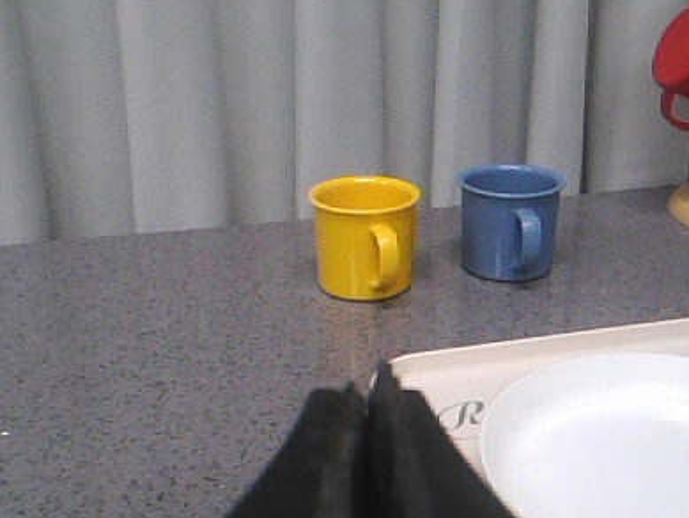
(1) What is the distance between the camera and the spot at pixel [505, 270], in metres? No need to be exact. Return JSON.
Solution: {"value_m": 0.62}
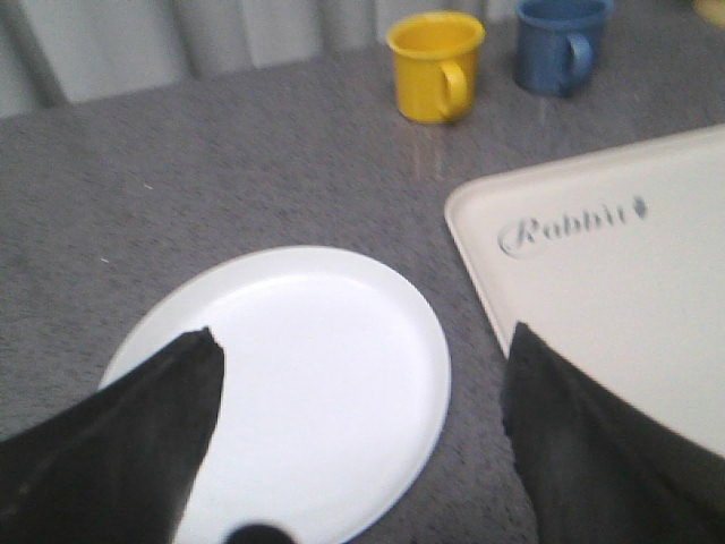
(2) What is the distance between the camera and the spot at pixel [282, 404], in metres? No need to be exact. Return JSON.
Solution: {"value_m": 0.30}
